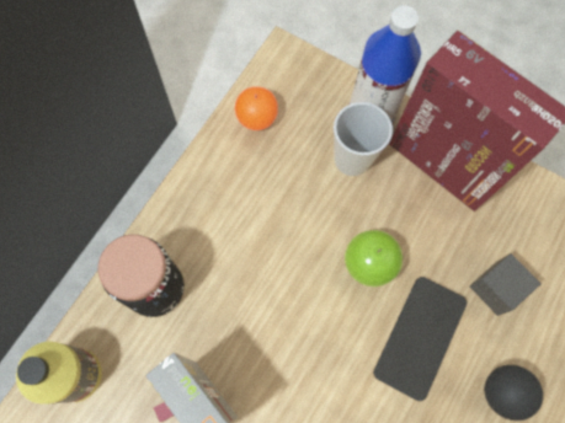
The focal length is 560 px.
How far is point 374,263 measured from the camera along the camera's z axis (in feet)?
2.33

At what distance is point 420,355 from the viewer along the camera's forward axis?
73.2cm

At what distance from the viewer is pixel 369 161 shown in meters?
0.76

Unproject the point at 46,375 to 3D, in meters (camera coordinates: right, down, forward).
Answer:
(-0.254, 0.177, 0.595)

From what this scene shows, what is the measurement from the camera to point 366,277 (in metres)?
0.72

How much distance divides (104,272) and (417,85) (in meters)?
0.42

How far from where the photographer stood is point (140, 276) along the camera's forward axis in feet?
2.05

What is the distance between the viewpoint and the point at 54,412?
0.71 meters

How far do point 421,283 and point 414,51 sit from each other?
11.80 inches

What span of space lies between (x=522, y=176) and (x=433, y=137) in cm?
18.0

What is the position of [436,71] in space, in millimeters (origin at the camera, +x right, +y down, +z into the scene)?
(169, -153, 631)

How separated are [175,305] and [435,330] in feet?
1.12

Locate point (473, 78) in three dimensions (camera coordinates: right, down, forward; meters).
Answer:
(0.207, -0.145, 0.625)

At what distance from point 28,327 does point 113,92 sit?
66.2 cm

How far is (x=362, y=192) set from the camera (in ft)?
2.66

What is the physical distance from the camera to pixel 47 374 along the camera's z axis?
59.7 cm

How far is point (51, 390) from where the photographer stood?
61.1 cm
